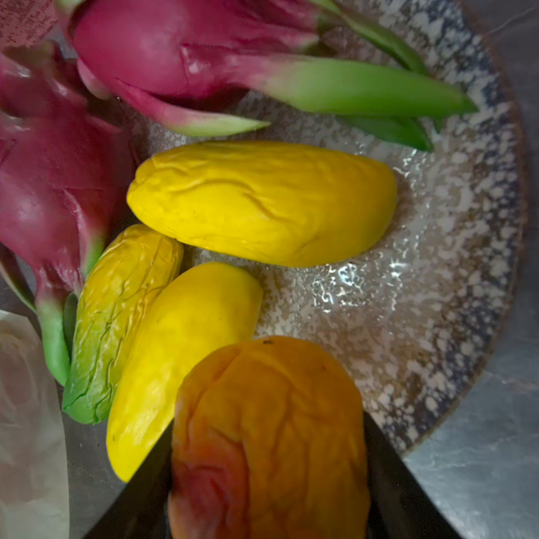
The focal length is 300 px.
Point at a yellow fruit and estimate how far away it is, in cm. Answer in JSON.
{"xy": [202, 315], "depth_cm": 13.1}
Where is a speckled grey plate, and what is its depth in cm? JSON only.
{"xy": [405, 309], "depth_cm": 12.8}
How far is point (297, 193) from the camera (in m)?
0.109
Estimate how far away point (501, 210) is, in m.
0.104
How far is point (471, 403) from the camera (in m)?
0.127
